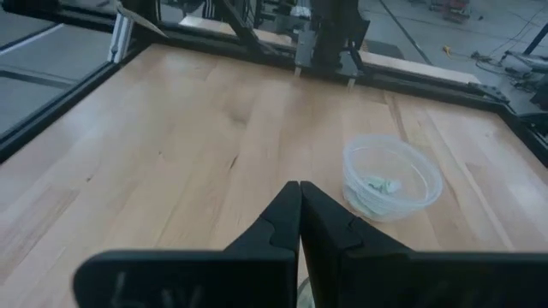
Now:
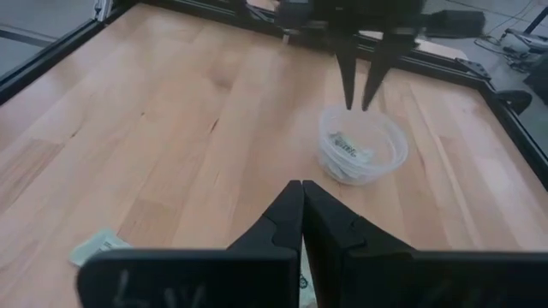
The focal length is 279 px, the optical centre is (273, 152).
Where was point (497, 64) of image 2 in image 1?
[501, 85]
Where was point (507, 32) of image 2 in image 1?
[507, 53]
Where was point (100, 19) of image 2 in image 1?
[116, 61]
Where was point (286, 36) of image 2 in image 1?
[298, 68]
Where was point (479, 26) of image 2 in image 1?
moved
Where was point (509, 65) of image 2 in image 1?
[513, 85]
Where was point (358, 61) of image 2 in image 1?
[371, 89]
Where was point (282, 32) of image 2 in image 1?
[294, 65]
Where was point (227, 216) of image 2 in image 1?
hidden
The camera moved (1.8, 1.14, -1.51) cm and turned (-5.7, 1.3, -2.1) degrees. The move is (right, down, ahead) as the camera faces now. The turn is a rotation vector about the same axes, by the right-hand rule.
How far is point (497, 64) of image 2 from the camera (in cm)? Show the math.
Match in image 1: (501, 85)
Lens distortion: small
Without the rotation = (501, 85) rotated by (5.7, -1.3, 2.1) degrees = (500, 65)
Shift in x = 500 - 497 = 3 px, too small to triangulate
Estimated depth ≈ 305.1 cm
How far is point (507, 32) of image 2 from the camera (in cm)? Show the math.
Match in image 1: (507, 53)
Lens distortion: small
Without the rotation = (507, 53) rotated by (5.7, -1.3, 2.1) degrees = (509, 32)
Shift in x = 509 - 507 = 2 px, too small to triangulate
Estimated depth ≈ 333.5 cm
